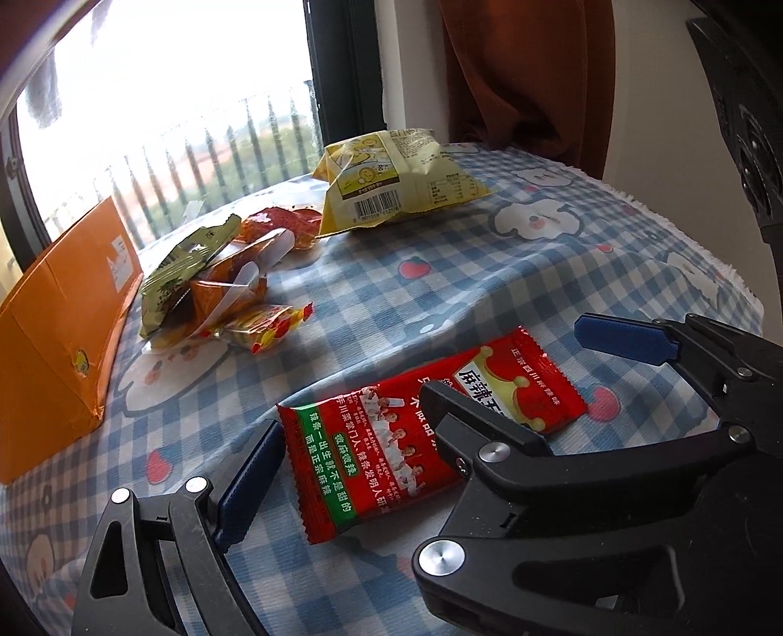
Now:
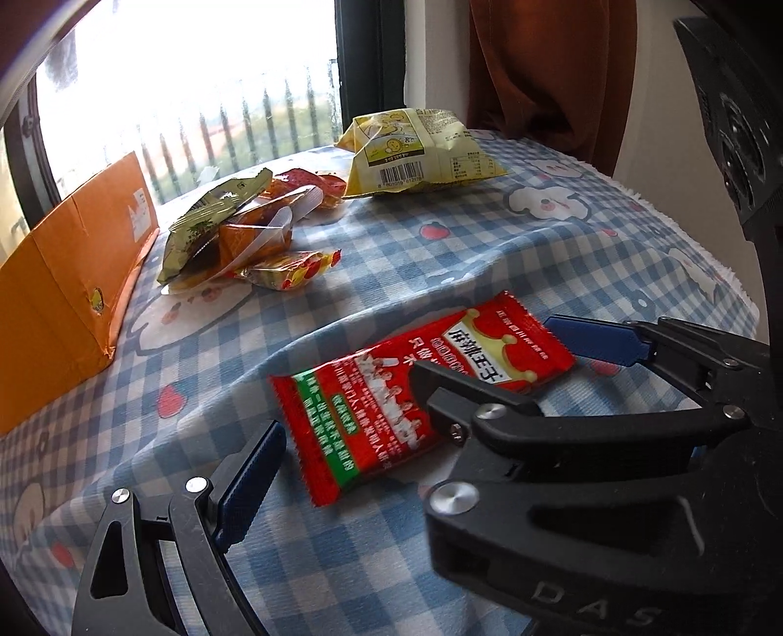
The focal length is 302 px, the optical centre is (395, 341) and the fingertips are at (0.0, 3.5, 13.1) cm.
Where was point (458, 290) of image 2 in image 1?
[436, 341]
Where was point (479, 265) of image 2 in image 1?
[460, 309]
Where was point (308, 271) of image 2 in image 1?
[277, 331]
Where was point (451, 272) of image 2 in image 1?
[432, 316]
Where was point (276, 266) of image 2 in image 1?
[246, 327]
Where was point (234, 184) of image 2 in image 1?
[203, 234]
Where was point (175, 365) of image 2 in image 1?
[160, 429]
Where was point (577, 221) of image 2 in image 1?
[569, 239]
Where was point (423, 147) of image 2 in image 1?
[398, 174]
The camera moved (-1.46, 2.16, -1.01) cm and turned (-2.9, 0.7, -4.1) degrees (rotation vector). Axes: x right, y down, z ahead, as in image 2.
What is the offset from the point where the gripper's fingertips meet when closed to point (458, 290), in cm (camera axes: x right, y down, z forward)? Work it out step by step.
Match in image 1: (436, 341)
Lens distortion: small
With the camera's turn undone = (436, 341) rotated by (2.9, -0.7, 4.1) degrees = (433, 329)
Disparity in y = 329 - 290 = 39 px
Pixels from centre = 329 - 341 = -12 px
Depth = (focal length * move down - pixels from centre * move ahead) / disparity = (302 * 2.16 - (-12) * (-1.01)) / 39 = (652.32 - 12.12) / 39 = 640.2 / 39 = 16.4 cm
Right of the camera = (x - centre x) * depth / focal length = (458 - 395) * 16.4 / 302 = 3.4 cm
Down from the camera = (y - centre y) * depth / focal length = (290 - 341) * 16.4 / 302 = -2.8 cm
From the fingertips = (right, down, depth) - fingertips = (3.4, -2.8, 16.4) - (0.0, 3.5, 13.1) = (3.4, -6.3, 3.3) cm
Between the fingers? no
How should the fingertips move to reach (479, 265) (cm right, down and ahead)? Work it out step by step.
Match in image 1: (460, 309)
Lens distortion: too large to triangulate
Estimated depth ≈ 16.7 cm
Right of the camera ≈ 4.9 cm
Down from the camera ≈ -4.4 cm
From the fingertips = (right, down, depth) - fingertips = (4.9, -4.4, 16.7) - (0.0, 3.5, 13.1) = (4.9, -7.9, 3.6) cm
Between the fingers? no
